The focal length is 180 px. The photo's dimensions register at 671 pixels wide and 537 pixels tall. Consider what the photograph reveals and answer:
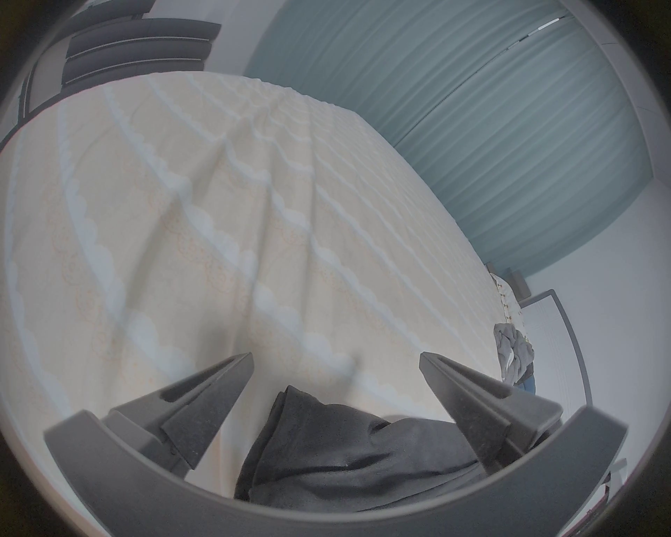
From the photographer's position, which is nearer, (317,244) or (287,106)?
(317,244)

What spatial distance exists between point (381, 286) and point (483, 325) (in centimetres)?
48.1

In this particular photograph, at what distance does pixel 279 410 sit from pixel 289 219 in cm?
15.2

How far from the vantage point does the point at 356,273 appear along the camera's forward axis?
0.632ft

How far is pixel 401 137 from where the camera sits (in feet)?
3.636

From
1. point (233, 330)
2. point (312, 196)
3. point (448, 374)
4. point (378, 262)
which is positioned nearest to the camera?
point (448, 374)

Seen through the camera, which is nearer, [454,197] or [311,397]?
[311,397]

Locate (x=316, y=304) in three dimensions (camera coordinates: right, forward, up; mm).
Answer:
(-15, 144, -29)

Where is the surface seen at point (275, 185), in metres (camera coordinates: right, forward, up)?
(-0.063, 0.176, 0.087)

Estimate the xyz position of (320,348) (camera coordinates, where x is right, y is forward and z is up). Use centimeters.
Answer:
(-1.1, 12.8, -5.9)

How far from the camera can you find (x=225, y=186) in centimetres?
13.8

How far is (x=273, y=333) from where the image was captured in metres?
0.112

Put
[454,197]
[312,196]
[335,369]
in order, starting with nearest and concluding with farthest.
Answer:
[335,369], [312,196], [454,197]

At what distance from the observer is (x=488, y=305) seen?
0.597 metres

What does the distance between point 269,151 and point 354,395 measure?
27.6 cm

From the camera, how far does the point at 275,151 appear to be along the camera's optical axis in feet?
0.676

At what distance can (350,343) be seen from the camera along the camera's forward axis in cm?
14.8

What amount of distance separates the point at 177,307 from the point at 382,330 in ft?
0.569

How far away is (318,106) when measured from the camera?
19.81 inches

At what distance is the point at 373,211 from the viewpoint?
28.8 cm

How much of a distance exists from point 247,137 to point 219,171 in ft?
0.294

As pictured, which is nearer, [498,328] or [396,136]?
[498,328]

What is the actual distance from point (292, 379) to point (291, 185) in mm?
187
